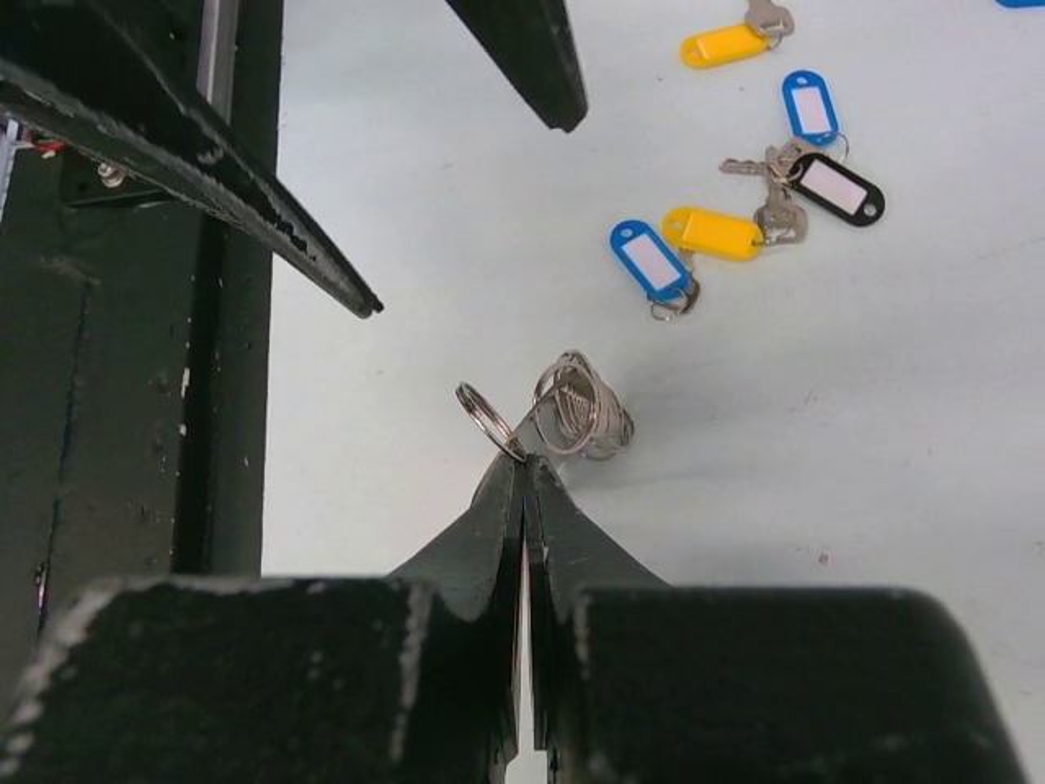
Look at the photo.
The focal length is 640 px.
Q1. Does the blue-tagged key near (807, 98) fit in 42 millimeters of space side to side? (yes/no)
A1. Yes.

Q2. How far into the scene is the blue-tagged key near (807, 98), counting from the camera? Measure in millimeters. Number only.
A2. 325

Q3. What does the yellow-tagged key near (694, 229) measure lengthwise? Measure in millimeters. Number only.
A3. 48

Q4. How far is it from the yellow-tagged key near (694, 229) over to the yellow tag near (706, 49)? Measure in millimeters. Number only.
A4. 109

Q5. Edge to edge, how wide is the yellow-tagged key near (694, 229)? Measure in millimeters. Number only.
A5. 21

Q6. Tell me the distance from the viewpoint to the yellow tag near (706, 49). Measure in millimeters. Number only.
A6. 338

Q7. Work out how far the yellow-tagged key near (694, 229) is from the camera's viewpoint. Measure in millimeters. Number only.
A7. 309

